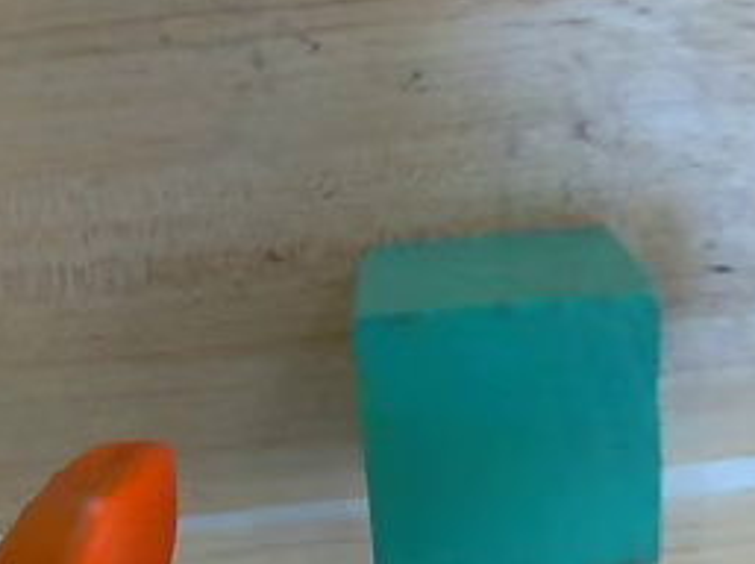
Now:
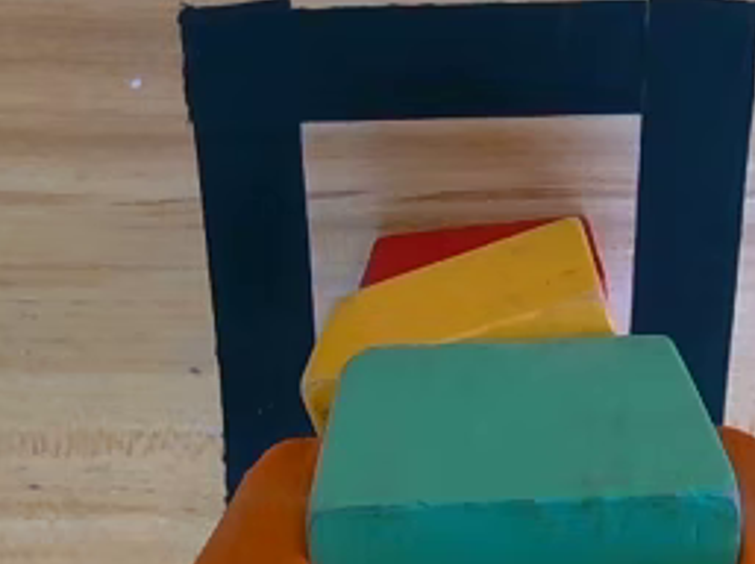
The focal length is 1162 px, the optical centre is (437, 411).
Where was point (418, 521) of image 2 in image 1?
moved
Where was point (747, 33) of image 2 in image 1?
out of view
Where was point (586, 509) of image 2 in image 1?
moved
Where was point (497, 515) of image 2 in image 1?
moved
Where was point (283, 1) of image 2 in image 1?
out of view
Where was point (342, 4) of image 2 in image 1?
out of view
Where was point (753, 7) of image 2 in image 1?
out of view
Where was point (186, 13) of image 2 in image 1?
out of view
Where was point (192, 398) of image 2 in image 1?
out of view
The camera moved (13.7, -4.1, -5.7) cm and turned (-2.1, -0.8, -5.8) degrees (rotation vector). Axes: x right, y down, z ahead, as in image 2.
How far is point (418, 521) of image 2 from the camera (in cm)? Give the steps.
In image 1: it moved, so can't triangulate
Depth ≈ 10.7 cm
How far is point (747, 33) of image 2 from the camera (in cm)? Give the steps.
In image 1: out of view, so can't triangulate
Depth ≈ 20.3 cm
